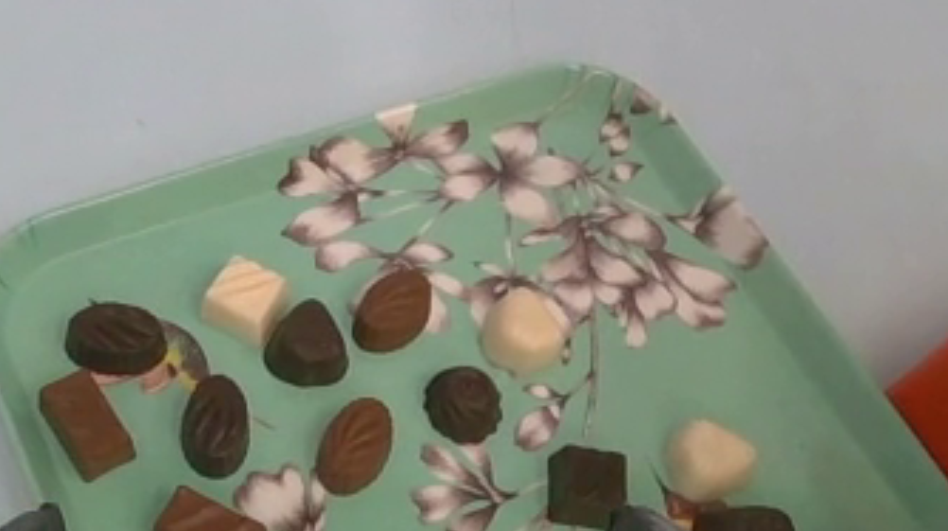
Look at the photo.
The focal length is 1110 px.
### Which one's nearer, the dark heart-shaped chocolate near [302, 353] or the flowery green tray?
dark heart-shaped chocolate

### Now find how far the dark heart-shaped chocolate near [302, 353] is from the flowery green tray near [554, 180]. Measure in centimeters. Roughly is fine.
15

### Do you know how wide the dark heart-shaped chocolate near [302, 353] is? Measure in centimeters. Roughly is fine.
3

